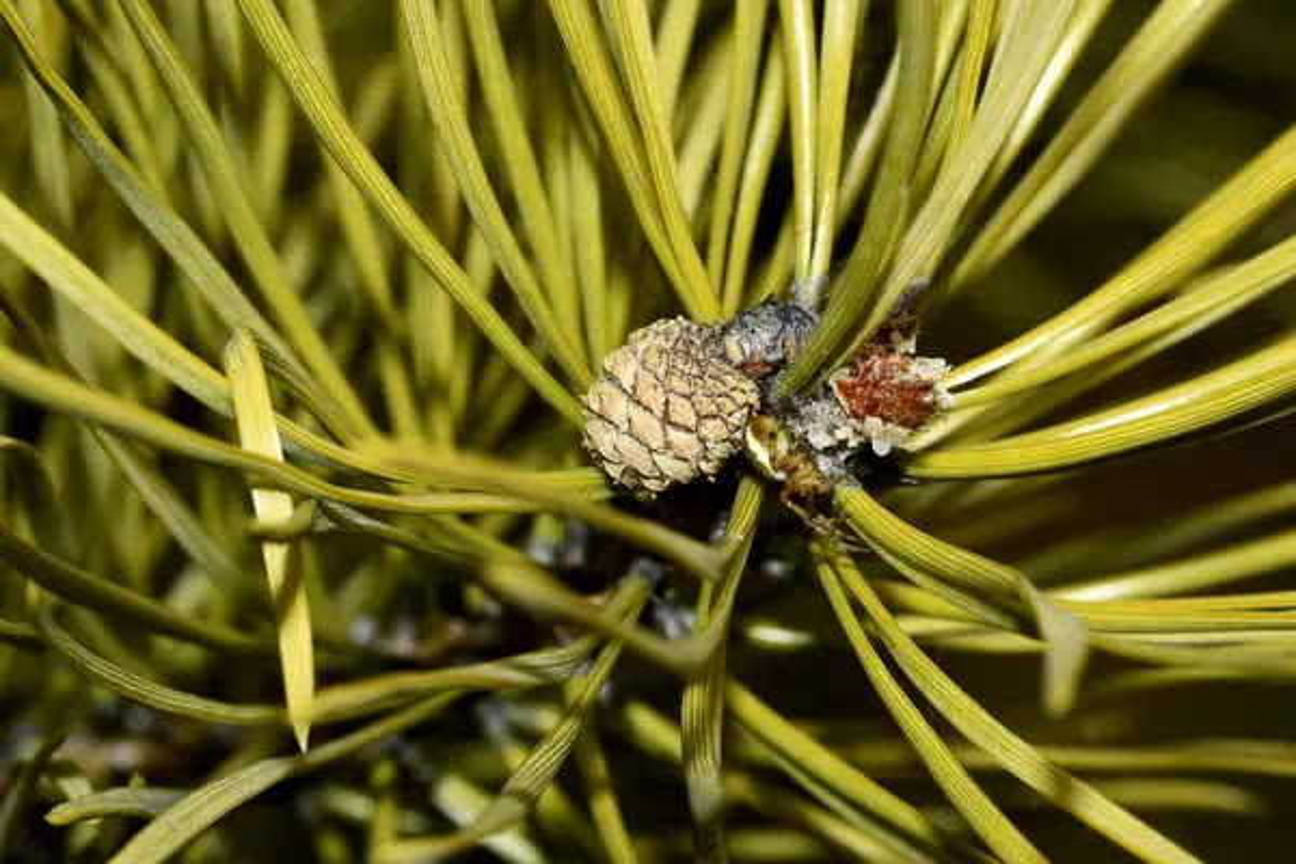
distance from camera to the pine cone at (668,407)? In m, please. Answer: 0.134 m
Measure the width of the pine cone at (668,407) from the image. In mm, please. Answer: 10 mm
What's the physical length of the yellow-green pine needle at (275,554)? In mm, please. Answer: 23 mm
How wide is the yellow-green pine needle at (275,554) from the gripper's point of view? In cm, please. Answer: 0.2 cm
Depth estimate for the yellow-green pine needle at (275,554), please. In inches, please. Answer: 4.8 in
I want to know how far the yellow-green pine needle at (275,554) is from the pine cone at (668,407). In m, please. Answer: 0.027 m
